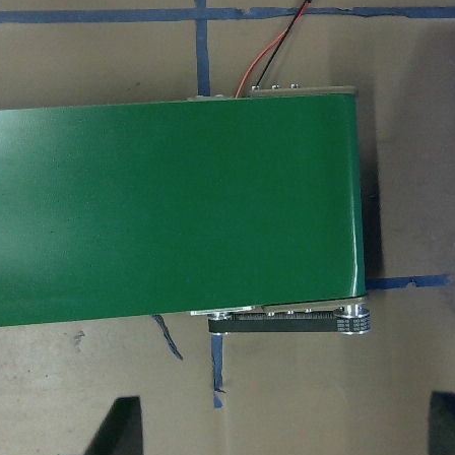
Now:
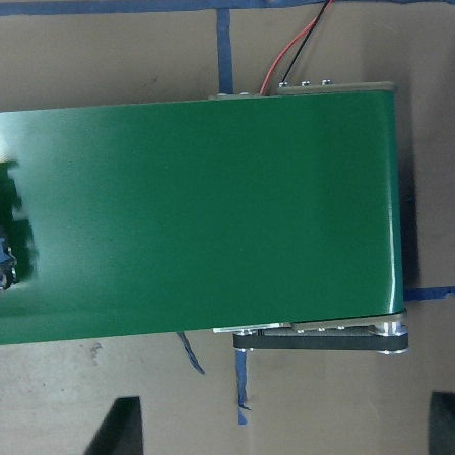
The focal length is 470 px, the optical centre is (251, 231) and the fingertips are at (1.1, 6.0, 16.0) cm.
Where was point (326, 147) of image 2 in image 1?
[294, 144]
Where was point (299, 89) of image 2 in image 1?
[270, 92]
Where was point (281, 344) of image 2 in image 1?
[254, 328]
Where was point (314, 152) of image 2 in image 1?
[283, 149]
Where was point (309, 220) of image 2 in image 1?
[278, 210]
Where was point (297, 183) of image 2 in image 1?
[267, 176]
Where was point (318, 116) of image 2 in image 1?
[287, 116]
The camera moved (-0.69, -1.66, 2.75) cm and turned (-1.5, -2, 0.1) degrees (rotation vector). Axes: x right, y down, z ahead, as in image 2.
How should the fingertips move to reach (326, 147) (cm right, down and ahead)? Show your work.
In image 1: (294, 144)
Lens distortion: small
With the camera's turn undone = (294, 144) rotated by (1.5, 2, -0.1) degrees = (311, 131)
Shift in y = 131 - 147 = -16 px
Pixels from centre = 131 - 231 = -100 px
Depth = (focal length * move down - pixels from centre * move ahead) / shift = (470 * (-1.66) - (-100) * 2.75) / (-16) = (-780.2 - (-275)) / (-16) = -505.2 / (-16) = 31.6 cm
Right of the camera = (x - centre x) * depth / focal length = (326 - 251) * 31.6 / 470 = 5.0 cm
Down from the camera = (y - centre y) * depth / focal length = (147 - 231) * 31.6 / 470 = -5.6 cm
From the fingertips = (right, down, depth) - fingertips = (5.0, -5.6, 31.6) - (1.1, 6.0, 16.0) = (3.9, -11.6, 15.6) cm
Between the fingers? no
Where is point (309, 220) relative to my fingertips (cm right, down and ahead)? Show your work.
In image 1: (278, 210)
Lens distortion: small
With the camera's turn undone = (278, 210) rotated by (1.5, 2, -0.1) degrees = (295, 198)
Shift in y = 198 - 220 = -22 px
Pixels from centre = 198 - 231 = -33 px
Depth = (focal length * move down - pixels from centre * move ahead) / shift = (470 * (-1.66) - (-33) * 2.75) / (-22) = (-780.2 - (-90.75)) / (-22) = -689.45 / (-22) = 31.3 cm
Right of the camera = (x - centre x) * depth / focal length = (309 - 251) * 31.3 / 470 = 3.9 cm
Down from the camera = (y - centre y) * depth / focal length = (220 - 231) * 31.3 / 470 = -0.7 cm
From the fingertips = (right, down, depth) - fingertips = (3.9, -0.7, 31.3) - (1.1, 6.0, 16.0) = (2.8, -6.7, 15.3) cm
Between the fingers? no
